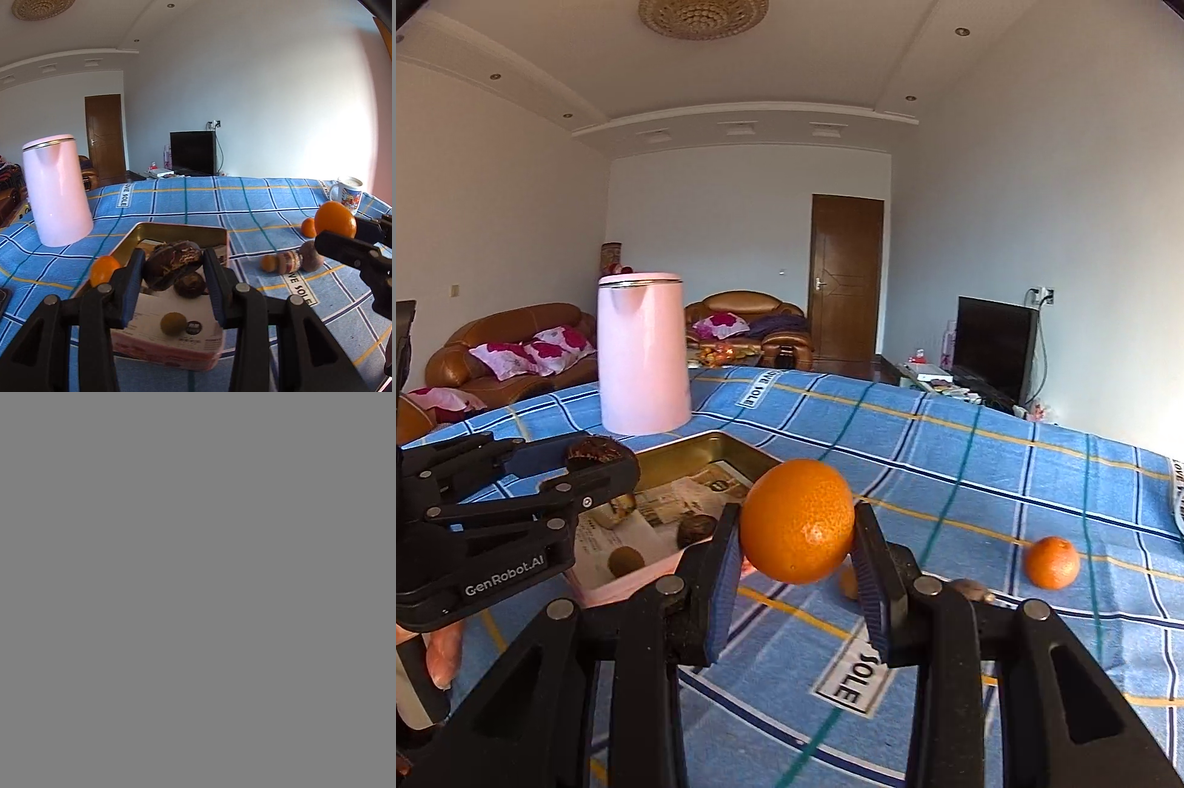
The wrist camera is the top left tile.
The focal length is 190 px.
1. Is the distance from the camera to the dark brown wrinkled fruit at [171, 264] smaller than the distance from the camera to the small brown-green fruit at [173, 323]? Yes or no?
yes
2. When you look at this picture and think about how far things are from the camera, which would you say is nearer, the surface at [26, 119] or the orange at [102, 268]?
It's the orange at [102, 268].
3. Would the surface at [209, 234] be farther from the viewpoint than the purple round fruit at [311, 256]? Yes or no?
yes
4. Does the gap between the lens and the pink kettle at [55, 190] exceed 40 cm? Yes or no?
no
